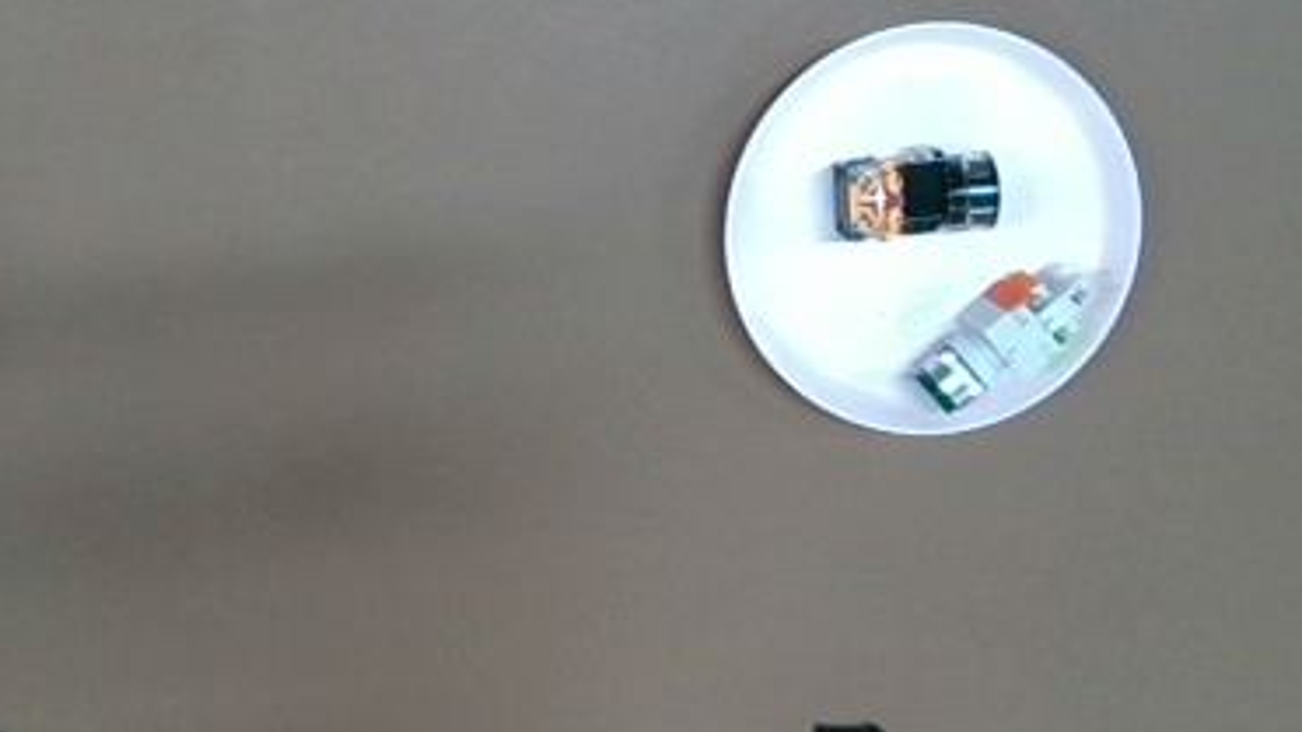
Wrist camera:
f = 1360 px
From the lens, the plate at pixel (838, 316) is about 620 mm away.
The plate at pixel (838, 316) is roughly 186 mm across.
